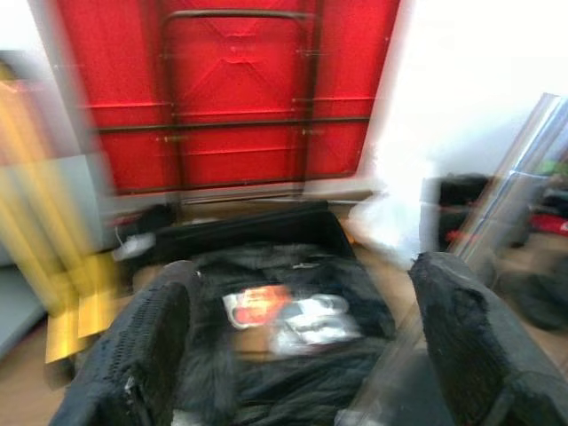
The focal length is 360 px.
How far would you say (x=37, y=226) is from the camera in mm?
809

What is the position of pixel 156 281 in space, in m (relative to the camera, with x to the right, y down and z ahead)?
(-0.032, 0.017, 0.088)

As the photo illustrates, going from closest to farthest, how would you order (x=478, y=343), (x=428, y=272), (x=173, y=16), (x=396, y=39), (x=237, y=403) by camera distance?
1. (x=478, y=343)
2. (x=428, y=272)
3. (x=237, y=403)
4. (x=173, y=16)
5. (x=396, y=39)

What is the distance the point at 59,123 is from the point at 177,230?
457 mm

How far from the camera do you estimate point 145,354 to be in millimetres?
66

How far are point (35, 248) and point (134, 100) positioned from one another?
41.7 cm

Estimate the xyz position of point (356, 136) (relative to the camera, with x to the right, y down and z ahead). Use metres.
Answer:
(0.217, -0.238, 1.133)

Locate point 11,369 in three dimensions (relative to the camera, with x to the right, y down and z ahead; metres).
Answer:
(-0.656, 0.375, 0.849)

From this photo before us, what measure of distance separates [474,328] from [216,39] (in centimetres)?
91.8

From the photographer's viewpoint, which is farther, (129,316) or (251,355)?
(251,355)

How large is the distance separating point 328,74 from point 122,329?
1.005m

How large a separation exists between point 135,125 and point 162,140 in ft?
0.253

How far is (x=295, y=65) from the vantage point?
0.938 metres

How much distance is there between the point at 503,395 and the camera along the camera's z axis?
6.4cm

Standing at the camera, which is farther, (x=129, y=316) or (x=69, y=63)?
(x=69, y=63)

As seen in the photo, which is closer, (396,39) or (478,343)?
(478,343)

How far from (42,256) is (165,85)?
1.629 feet

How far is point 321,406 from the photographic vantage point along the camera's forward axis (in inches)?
29.52

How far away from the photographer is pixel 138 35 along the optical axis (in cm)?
81.8

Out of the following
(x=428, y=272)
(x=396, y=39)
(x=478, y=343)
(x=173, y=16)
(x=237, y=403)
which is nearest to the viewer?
(x=478, y=343)

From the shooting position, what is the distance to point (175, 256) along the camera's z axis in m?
0.840

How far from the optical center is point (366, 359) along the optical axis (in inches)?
29.98

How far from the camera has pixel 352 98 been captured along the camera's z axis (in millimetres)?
1047
